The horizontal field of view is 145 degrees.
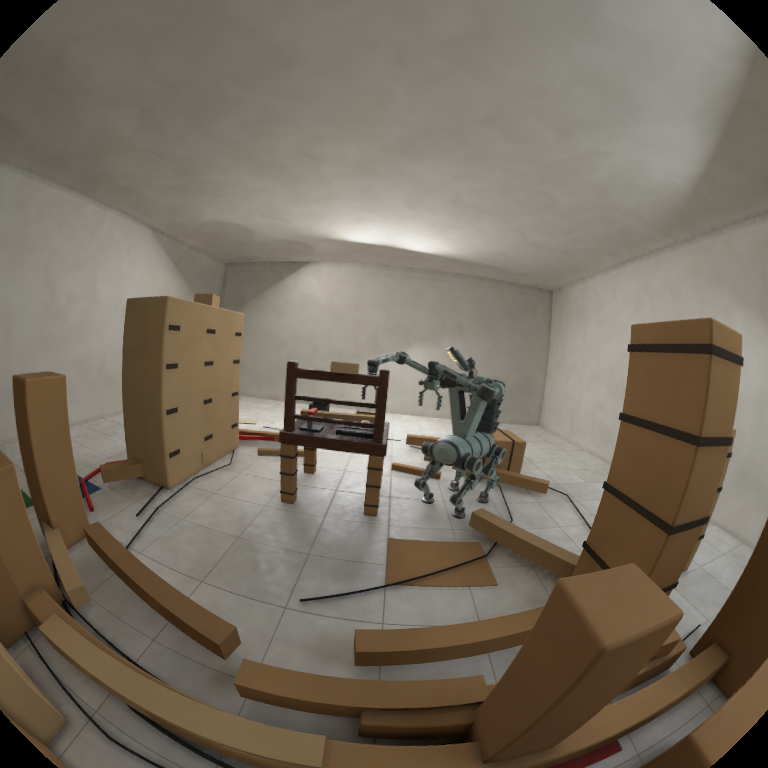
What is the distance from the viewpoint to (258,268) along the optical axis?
5.153 meters

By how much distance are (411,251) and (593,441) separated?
3.797 m

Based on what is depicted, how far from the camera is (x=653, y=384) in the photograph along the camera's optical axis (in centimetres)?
79.1

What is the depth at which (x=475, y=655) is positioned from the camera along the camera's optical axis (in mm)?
725

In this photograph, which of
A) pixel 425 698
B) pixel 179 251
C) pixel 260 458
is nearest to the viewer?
pixel 425 698

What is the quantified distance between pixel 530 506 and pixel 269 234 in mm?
4465

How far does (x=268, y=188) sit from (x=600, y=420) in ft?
15.878

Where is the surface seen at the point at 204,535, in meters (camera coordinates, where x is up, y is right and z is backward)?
(-0.818, -0.969, -1.298)

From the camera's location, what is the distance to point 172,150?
1.516 m

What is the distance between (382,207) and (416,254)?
156.0cm

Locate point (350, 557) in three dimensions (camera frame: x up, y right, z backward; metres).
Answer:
(-0.888, -0.172, -1.375)

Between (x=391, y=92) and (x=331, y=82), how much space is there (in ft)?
1.164

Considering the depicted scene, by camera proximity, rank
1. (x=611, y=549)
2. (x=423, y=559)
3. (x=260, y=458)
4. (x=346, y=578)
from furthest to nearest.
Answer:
(x=260, y=458)
(x=423, y=559)
(x=346, y=578)
(x=611, y=549)

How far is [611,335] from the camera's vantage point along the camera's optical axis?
323.3 centimetres

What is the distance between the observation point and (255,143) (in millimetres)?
1669

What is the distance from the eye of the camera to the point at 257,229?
138.90 inches

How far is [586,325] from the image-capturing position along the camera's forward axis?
385.8 centimetres

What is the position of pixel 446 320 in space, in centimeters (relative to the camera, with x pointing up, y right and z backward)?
(110.3, 108.6, -512.2)

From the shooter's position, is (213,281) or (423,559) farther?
(213,281)

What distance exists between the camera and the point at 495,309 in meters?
5.063

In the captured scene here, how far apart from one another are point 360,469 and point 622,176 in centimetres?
328.5

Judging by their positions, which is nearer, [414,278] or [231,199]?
[231,199]

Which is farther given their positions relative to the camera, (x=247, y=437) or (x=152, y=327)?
(x=247, y=437)
